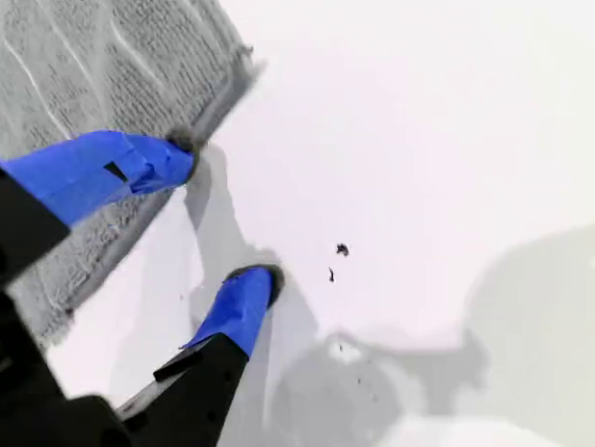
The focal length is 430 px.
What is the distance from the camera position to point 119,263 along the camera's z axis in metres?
0.18

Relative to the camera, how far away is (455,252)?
0.11 metres

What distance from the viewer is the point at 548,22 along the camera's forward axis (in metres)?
0.10

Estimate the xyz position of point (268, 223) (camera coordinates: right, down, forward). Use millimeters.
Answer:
(-10, 0, 141)

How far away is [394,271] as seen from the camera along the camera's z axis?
0.12m

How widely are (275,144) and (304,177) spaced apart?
0.01 metres

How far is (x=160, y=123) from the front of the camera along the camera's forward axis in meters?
0.16

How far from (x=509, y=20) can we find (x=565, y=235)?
0.170ft

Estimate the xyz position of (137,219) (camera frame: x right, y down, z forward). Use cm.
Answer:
(-6.4, -0.2, 17.3)

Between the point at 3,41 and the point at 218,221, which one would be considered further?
the point at 3,41

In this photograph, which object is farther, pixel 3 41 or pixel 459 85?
pixel 3 41

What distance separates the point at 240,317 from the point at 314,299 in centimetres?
3.2

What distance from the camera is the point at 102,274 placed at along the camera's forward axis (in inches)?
7.37

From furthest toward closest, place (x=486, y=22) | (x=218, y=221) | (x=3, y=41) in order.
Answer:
1. (x=3, y=41)
2. (x=218, y=221)
3. (x=486, y=22)

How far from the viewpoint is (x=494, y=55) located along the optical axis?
4.13 inches

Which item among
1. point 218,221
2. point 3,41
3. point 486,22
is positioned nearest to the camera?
point 486,22

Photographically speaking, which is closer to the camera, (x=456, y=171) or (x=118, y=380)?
(x=456, y=171)

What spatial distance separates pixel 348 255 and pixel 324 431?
0.06 meters

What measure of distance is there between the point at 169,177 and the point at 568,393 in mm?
120

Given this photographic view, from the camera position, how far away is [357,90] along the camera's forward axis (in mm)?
123

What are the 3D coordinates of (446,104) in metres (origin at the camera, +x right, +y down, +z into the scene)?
(0.038, -0.030, 0.111)

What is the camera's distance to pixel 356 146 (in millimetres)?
124

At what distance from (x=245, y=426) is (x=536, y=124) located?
12.9 cm
